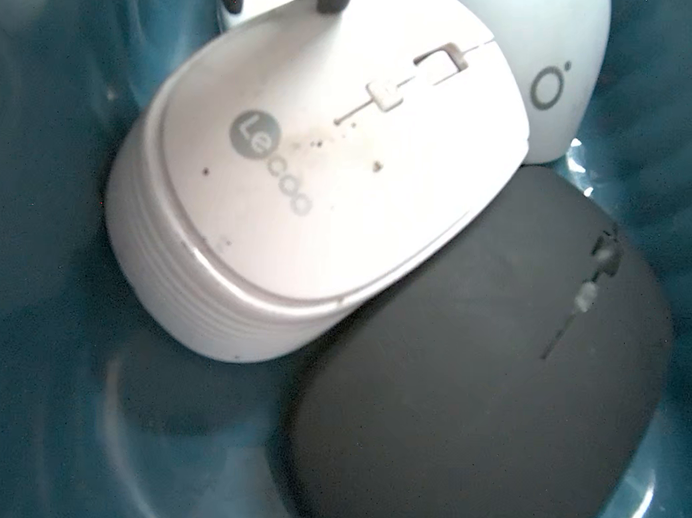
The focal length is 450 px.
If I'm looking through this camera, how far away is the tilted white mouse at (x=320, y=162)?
3.2 inches.
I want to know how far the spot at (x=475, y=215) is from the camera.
4.1 inches.
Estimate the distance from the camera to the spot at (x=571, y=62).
5.3 inches.
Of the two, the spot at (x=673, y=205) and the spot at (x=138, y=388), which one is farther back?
The spot at (x=673, y=205).
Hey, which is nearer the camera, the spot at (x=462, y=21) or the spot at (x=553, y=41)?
The spot at (x=462, y=21).
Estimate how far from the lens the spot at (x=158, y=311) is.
3.3 inches.
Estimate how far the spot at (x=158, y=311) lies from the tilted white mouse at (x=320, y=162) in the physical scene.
1.6 inches.
